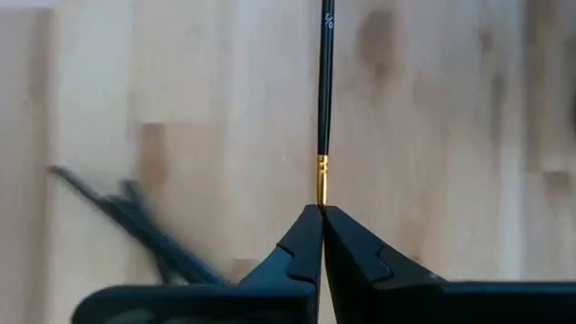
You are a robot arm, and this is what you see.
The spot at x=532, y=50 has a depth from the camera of thirteen centimetres.
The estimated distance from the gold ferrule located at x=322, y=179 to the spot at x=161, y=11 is eleven centimetres.
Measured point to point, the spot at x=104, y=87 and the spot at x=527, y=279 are twenty-one centimetres apart.
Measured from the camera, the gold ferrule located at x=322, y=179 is fourteen centimetres away.
